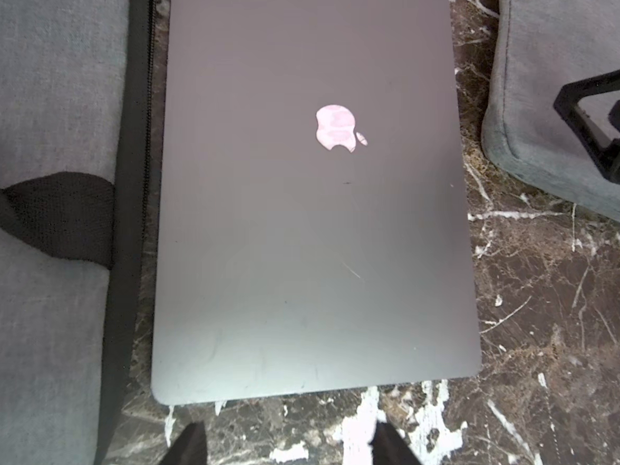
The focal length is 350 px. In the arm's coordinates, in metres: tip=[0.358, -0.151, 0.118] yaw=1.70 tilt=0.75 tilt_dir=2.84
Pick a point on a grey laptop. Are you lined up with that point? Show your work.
Grey laptop: pixel (316, 257)
Spot straight below the gripper: (222, 381)
Gap right in the image ≈ 0.054 m
Gap up in the image ≈ 0.063 m
Image right, in the arm's axes = (cos(yaw), sin(yaw)) = (cos(1.70), sin(1.70)) = (-0.129, 0.992)
Image up, in the arm's axes = (-sin(yaw), cos(yaw)) = (-0.992, -0.129)
Move = gap right × image right + gap up × image up = 0.054 × (-0.129, 0.992) + 0.063 × (-0.992, -0.129) = (-0.069, 0.045) m
Goal = tip + move = (0.358, -0.151) + (-0.069, 0.045) = (0.289, -0.106) m
Length of the move = √((-0.069)² + 0.045²) = 0.082 m
Lined up (within 0.02 m)? 0.082 ≥ 0.02, so no
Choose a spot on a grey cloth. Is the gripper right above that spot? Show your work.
Grey cloth: pixel (590, 17)
Spot straight below the gripper: (222, 381)
Gap right in the image ≈ 0.303 m
Gap up in the image ≈ 0.266 m
Image right, in the arm's axes = (cos(yaw), sin(yaw)) = (cos(1.70), sin(1.70)) = (-0.129, 0.992)
Image up, in the arm's axes = (-sin(yaw), cos(yaw)) = (-0.992, -0.129)
Move = gap right × image right + gap up × image up = 0.303 × (-0.129, 0.992) + 0.266 × (-0.992, -0.129) = (-0.303, 0.266) m
Goal = tip + move = (0.358, -0.151) + (-0.303, 0.266) = (0.055, 0.115) m
Length of the move = √((-0.303)² + 0.266²) = 0.403 m
Lined up (within 0.02 m)? 0.403 ≥ 0.02, so no
